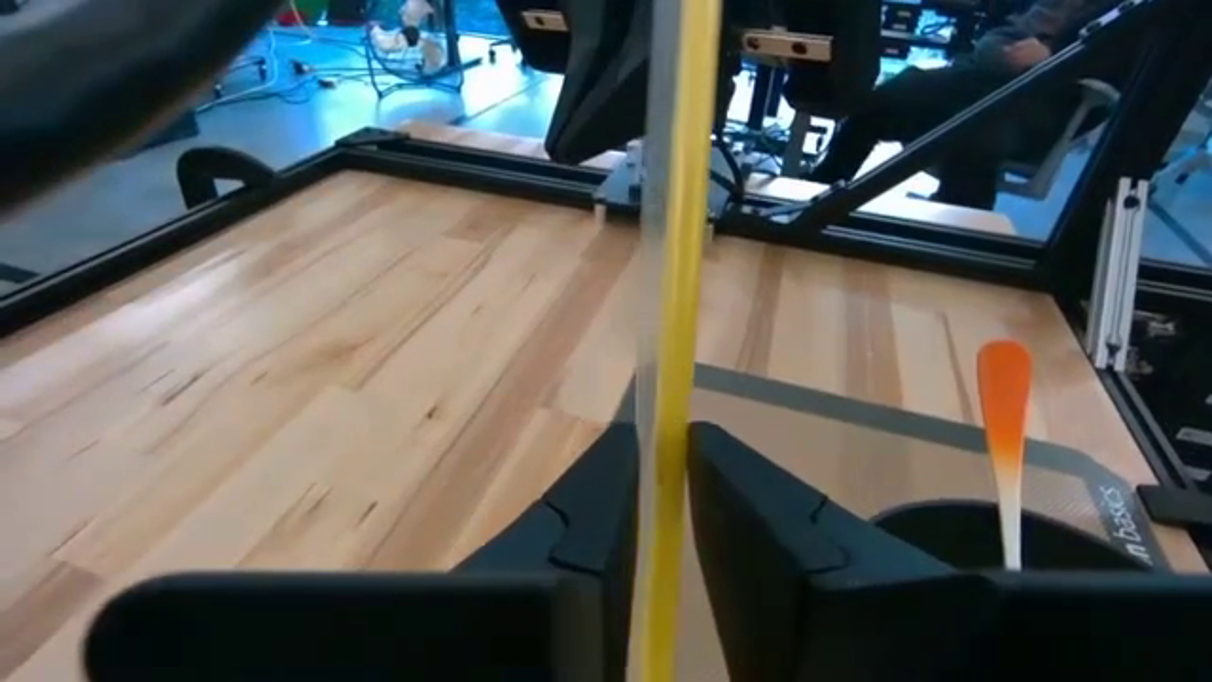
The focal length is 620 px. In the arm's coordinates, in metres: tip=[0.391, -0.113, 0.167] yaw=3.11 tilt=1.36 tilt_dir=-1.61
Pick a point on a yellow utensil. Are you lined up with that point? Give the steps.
Yellow utensil: pixel (675, 226)
Spot straight below the gripper: (667, 455)
Error right in the picture ≈ -0.001 m
Error up in the picture ≈ 0.012 m
Picture right, in the arm's axes = (cos(yaw), sin(yaw)) = (cos(3.11), sin(3.11)) = (-1.000, 0.032)
Picture up, in the arm's axes = (-sin(yaw), cos(yaw)) = (-0.032, -1.000)
Move = error right × picture right + error up × picture up = -0.001 × (-1.000, 0.032) + 0.012 × (-0.032, -1.000) = (0.001, -0.012) m
New position = tip + move = (0.391, -0.113) + (0.001, -0.012) = (0.392, -0.125) m
Distance to move = √(0.001² + (-0.012)²) = 0.012 m
Lined up (within 0.02 m)? 0.012 < 0.02, so yes
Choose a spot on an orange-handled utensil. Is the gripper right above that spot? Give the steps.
Orange-handled utensil: pixel (1002, 410)
Spot straight below the gripper: (667, 455)
Error right in the picture ≈ 0.152 m
Error up in the picture ≈ 0.114 m
Picture right, in the arm's axes = (cos(yaw), sin(yaw)) = (cos(3.11), sin(3.11)) = (-1.000, 0.032)
Picture up, in the arm's axes = (-sin(yaw), cos(yaw)) = (-0.032, -1.000)
Move = error right × picture right + error up × picture up = 0.152 × (-1.000, 0.032) + 0.114 × (-0.032, -1.000) = (-0.156, -0.109) m
New position = tip + move = (0.391, -0.113) + (-0.156, -0.109) = (0.235, -0.222) m
Distance to move = √((-0.156)² + (-0.109)²) = 0.190 m
Lined up (within 0.02 m)? 0.190 ≥ 0.02, so no
